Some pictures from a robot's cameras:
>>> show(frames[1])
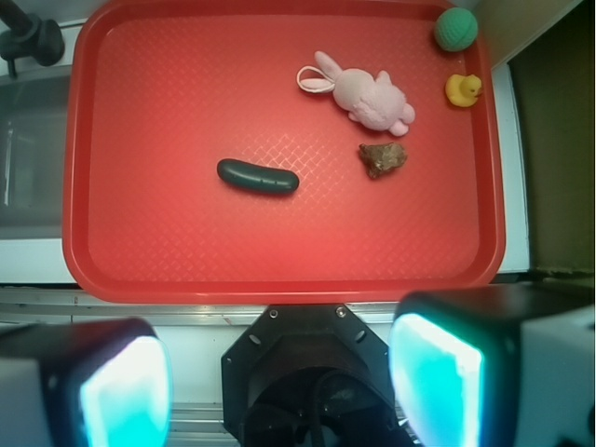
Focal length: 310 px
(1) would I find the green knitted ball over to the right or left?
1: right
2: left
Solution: 1
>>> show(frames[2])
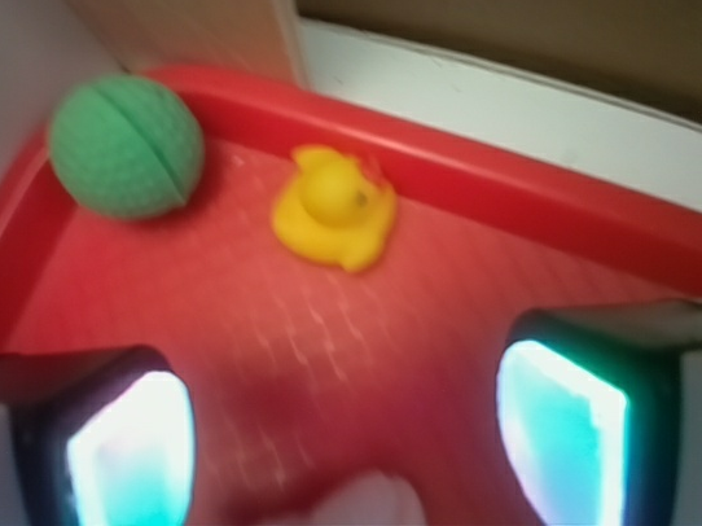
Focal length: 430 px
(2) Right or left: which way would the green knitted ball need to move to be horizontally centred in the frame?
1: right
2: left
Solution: 1
